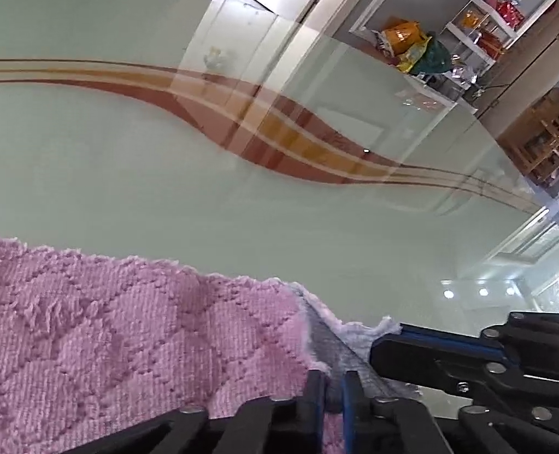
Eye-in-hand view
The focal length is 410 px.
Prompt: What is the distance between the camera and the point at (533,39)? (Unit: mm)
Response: Measured from the camera, the point at (533,39) is 2644 mm away.

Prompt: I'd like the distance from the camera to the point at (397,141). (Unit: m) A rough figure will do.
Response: Relative to the camera, the point at (397,141) sits at a depth of 0.41 m.

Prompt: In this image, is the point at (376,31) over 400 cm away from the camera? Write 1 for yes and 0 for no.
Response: 0

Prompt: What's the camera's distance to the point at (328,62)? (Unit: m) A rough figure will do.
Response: The camera is separated from the point at (328,62) by 0.48 m.

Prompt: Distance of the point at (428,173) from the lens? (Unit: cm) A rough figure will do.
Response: From where the picture was taken, the point at (428,173) is about 39 cm away.

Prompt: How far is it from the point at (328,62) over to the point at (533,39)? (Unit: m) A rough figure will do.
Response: As the crow flies, the point at (328,62) to the point at (533,39) is 3.23 m.

